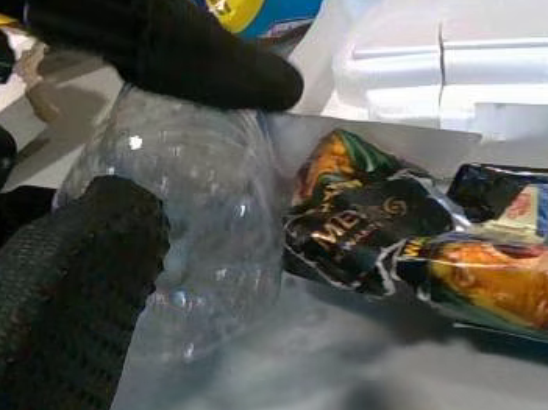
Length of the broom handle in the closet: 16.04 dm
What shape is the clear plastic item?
It is rounded, like a bottle.
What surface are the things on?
A pale, whitish surface
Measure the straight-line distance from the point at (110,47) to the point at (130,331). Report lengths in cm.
Approx. 7.2 centimetres
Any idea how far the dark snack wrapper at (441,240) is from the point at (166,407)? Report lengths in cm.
Approx. 7.3 centimetres
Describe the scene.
Dark gripper fingers are around a clear plastic bottle on the left. Crumpled black wrappers with orange and green pictures lie to the right, and white foam-like containers are behind them. Part of a blue and yellow item shows at the top.
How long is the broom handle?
The broom handle is 16.04 dm long.
